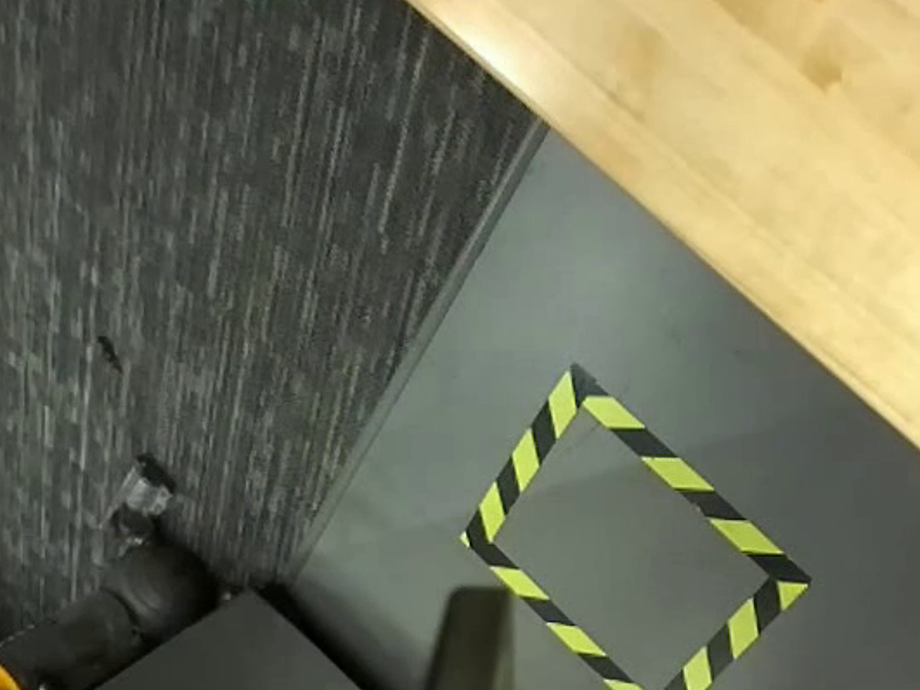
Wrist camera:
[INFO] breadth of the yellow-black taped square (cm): 51
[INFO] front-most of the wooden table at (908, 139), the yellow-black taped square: wooden table
